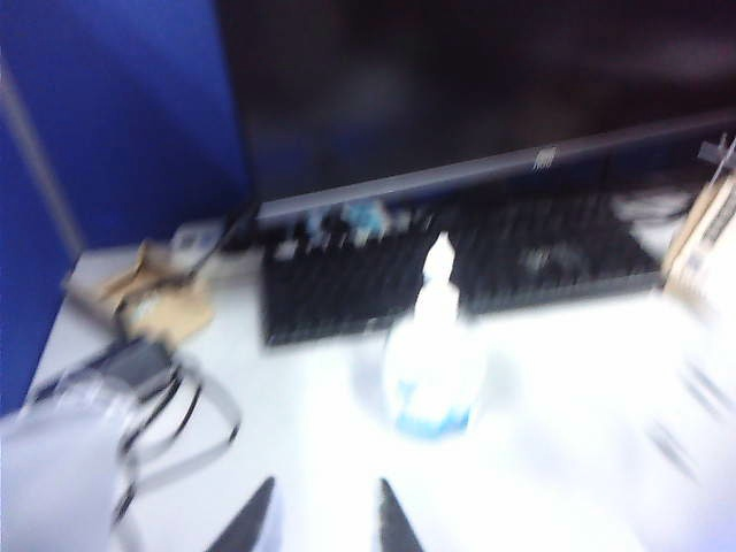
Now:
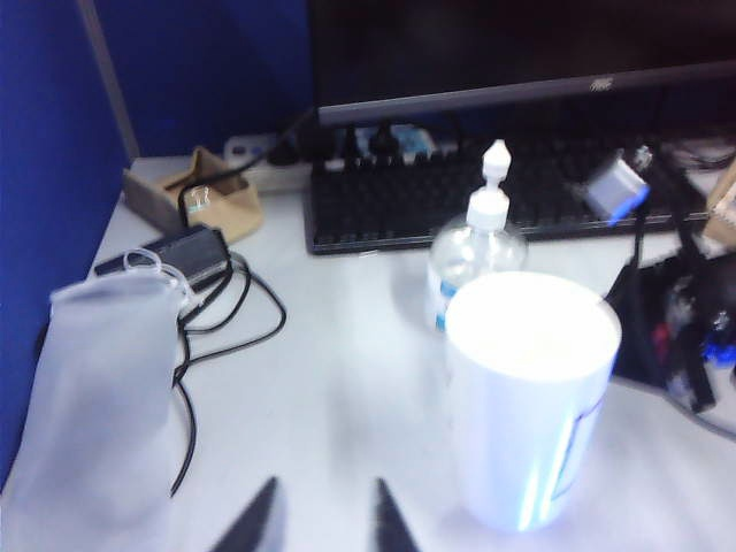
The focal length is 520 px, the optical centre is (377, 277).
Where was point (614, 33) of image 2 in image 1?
[552, 107]
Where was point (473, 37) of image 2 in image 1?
[411, 123]
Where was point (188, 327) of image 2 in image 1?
[134, 445]
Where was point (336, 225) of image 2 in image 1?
[290, 316]
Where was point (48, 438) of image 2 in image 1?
out of view
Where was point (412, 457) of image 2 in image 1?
out of view
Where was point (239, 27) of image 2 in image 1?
[181, 118]
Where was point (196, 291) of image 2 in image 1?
[143, 402]
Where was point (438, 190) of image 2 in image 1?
[394, 269]
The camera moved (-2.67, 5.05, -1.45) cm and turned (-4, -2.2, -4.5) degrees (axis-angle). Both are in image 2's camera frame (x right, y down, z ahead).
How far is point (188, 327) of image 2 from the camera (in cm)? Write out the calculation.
Same point in image 1: (134, 445)
Lens distortion: small
Corrected for the turn = (134, 445) rotated by (4, 2.2, 4.5) degrees = (152, 385)
Parallax in y = 385 - 327 = 58 px
Pixels from centre = 385 - 277 = 108 px
Depth = (focal length * move down - pixels from centre * move ahead) / parallax = (520 * 5.05 - 108 * (-1.45)) / 58 = (2626 - (-156.6)) / 58 = 2782.6 / 58 = 48.0 cm
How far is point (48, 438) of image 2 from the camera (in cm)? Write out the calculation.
Same point in image 1: out of view, so can't triangulate
Depth ~ 35.4 cm
